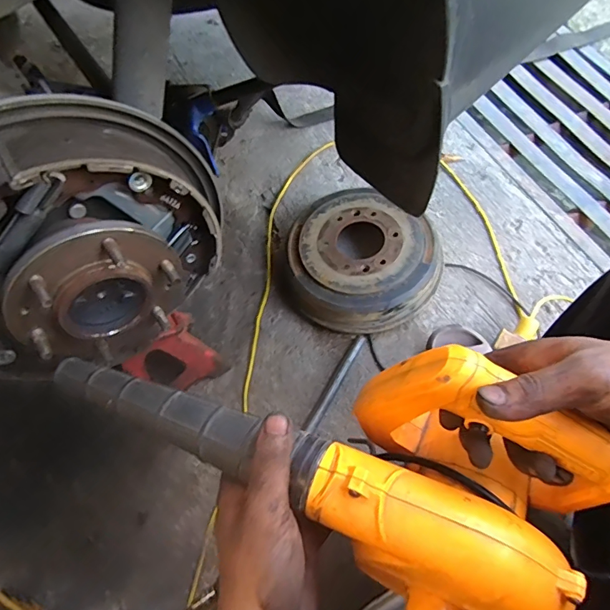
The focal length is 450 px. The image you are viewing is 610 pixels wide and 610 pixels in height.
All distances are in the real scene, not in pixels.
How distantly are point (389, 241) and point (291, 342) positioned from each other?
0.278 m

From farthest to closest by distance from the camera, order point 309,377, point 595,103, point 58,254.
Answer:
point 595,103
point 309,377
point 58,254

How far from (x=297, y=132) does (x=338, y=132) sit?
496 millimetres

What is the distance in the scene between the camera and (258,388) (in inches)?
33.39

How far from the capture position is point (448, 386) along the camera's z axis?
254mm

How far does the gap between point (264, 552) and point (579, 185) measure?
1066 millimetres

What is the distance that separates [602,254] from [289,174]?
0.722 m

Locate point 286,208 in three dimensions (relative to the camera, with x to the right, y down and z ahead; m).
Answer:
(-0.041, -0.229, 1.074)

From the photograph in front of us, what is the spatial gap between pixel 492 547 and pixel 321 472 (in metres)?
0.104

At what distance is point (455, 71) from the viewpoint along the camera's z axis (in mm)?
486

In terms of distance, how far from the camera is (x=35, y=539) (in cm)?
79.2

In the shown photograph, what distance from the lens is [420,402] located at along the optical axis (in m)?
0.280

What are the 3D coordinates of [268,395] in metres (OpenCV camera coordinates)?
(-0.064, 0.166, 0.830)

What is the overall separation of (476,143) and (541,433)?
38.53 inches

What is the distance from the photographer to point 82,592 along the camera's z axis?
2.368ft

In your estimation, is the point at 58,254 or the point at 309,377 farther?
the point at 309,377

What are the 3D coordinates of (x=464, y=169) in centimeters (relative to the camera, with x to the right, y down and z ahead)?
(37.9, -31.8, 103.4)

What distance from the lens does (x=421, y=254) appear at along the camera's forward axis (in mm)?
854

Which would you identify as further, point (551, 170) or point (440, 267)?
point (551, 170)

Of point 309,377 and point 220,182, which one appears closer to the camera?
point 309,377

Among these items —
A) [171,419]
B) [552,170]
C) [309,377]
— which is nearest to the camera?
[171,419]

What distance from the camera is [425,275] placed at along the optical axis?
852mm

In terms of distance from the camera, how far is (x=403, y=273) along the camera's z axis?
84.6 centimetres
